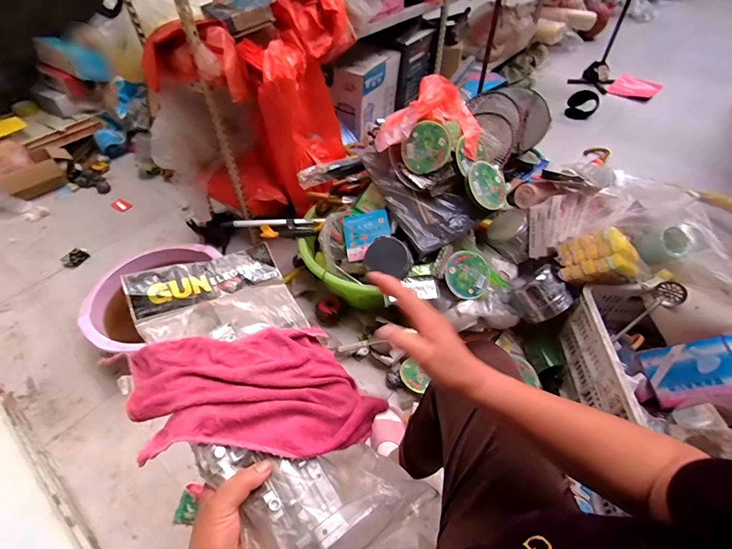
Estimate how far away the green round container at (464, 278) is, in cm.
108.1
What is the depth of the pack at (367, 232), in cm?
111.9
